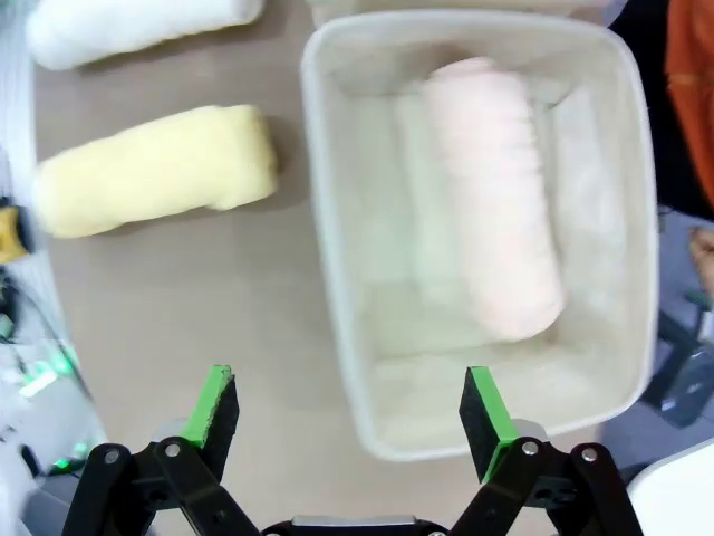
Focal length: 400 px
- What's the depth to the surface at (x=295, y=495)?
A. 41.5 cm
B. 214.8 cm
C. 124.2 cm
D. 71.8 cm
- A
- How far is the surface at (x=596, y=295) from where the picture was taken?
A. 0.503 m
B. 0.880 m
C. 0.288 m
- C
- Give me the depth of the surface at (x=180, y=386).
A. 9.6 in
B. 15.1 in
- B
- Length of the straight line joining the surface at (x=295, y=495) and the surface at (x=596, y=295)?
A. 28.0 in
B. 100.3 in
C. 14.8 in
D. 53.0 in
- C
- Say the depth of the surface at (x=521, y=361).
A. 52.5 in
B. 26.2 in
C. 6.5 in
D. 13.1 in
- D
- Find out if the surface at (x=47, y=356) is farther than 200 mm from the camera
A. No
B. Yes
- B
